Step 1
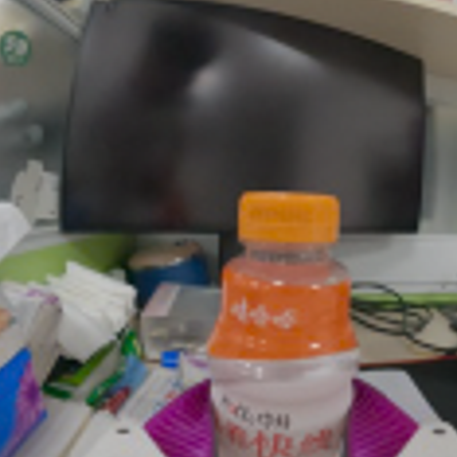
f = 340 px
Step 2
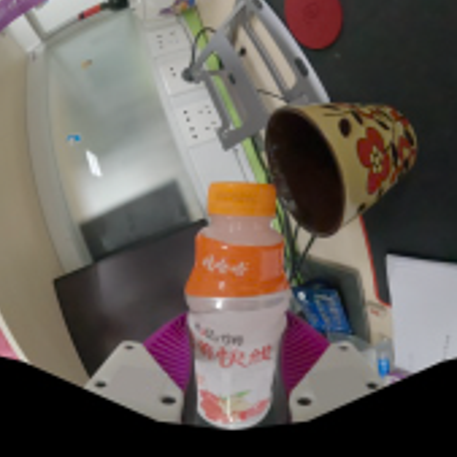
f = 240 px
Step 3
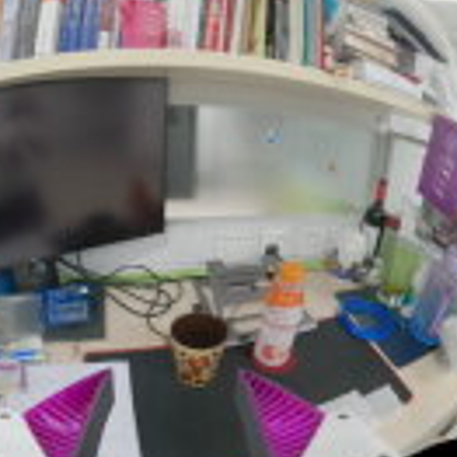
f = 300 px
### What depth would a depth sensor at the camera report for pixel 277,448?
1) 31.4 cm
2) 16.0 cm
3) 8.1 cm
3) 8.1 cm

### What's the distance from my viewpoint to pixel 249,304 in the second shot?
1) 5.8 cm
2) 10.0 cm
2) 10.0 cm

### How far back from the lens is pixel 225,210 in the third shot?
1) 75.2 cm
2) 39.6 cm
1) 75.2 cm

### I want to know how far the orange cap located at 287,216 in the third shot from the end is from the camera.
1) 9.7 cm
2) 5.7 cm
1) 9.7 cm

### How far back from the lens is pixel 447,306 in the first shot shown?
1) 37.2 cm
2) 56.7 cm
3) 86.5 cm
2) 56.7 cm

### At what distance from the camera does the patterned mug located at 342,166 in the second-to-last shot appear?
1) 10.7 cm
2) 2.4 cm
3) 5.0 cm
1) 10.7 cm

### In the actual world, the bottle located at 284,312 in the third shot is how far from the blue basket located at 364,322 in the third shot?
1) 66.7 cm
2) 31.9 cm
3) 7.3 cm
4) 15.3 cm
2) 31.9 cm

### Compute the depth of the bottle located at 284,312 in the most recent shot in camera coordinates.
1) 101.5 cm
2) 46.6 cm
2) 46.6 cm

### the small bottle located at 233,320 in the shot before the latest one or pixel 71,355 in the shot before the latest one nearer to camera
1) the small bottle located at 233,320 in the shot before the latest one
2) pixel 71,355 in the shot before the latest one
1) the small bottle located at 233,320 in the shot before the latest one

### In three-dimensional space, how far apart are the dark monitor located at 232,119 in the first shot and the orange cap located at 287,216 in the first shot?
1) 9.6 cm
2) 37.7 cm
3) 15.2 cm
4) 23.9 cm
2) 37.7 cm

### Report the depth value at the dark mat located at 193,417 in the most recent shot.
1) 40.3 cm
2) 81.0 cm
1) 40.3 cm

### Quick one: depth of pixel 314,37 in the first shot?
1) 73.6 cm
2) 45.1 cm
2) 45.1 cm

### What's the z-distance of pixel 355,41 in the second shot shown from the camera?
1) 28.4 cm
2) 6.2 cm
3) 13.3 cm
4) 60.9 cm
3) 13.3 cm

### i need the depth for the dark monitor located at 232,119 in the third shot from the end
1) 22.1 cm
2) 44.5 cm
2) 44.5 cm

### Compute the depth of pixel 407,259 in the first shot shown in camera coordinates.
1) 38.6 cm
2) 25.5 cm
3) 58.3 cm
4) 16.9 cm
3) 58.3 cm

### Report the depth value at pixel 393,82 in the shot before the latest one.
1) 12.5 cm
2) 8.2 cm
1) 12.5 cm

